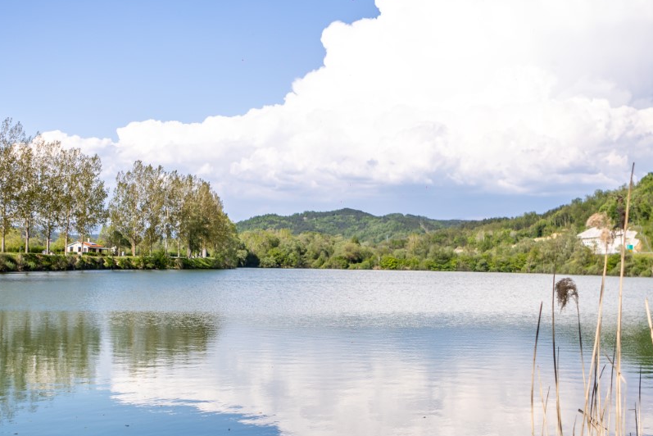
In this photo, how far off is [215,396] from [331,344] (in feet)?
24.3

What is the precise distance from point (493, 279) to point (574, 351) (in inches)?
2291

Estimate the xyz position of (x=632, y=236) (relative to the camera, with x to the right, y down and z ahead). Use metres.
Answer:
(1.60, 0.10, 4.17)

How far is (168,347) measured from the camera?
17345 millimetres

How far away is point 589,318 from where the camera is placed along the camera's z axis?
3148 centimetres

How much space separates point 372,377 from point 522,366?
3.70 meters

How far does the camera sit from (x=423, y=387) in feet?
42.1

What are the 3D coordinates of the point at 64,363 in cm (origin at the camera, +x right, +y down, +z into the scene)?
(-497, 276, 1418)

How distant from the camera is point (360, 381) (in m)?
13.2

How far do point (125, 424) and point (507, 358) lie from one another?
987 centimetres

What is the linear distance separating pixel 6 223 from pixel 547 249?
46.1m

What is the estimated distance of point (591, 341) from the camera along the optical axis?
22.0 m

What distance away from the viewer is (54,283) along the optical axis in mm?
44216

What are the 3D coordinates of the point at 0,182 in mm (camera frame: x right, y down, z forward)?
(-26140, -2837, 60169)

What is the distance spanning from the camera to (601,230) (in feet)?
13.5

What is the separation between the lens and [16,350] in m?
15.6

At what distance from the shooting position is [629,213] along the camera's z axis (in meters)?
3.75
